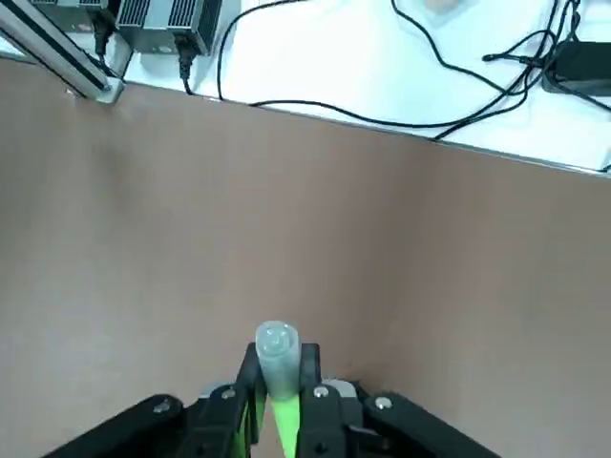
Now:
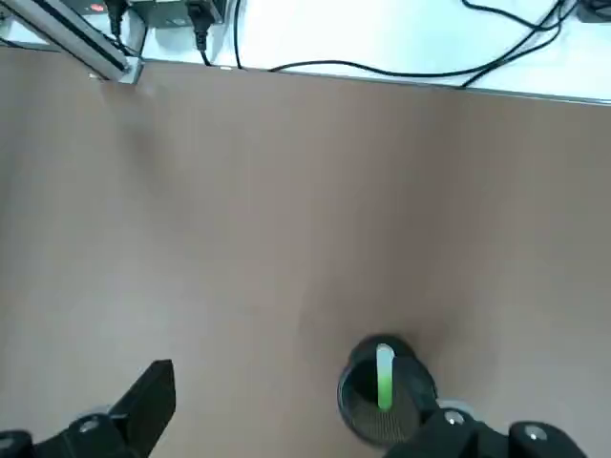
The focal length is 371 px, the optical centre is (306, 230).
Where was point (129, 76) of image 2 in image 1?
[108, 96]
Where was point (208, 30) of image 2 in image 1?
[193, 60]
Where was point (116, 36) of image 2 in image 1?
[100, 57]
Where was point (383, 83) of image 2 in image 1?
[361, 128]
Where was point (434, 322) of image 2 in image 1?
[397, 370]
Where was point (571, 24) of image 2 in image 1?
[536, 92]
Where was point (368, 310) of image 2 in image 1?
[330, 354]
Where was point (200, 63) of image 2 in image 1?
[182, 91]
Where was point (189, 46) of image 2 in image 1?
[172, 73]
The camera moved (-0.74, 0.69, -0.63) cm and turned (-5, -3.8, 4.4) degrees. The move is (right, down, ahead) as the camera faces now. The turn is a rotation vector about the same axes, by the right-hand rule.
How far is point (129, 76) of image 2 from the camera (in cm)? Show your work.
Match in image 1: (108, 96)
Lens distortion: small
With the camera's turn undone = (108, 96) rotated by (5, 3.8, -4.4) degrees = (122, 78)
Shift in x = 122 − 129 = -7 px, too small to triangulate
Estimated depth ≈ 53.7 cm
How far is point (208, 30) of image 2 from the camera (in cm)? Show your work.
Match in image 1: (193, 60)
Lens distortion: small
With the camera's turn undone = (193, 60) rotated by (5, 3.8, -4.4) degrees = (201, 32)
Shift in x = 201 − 208 = -7 px, too small to triangulate
Estimated depth ≈ 53.2 cm
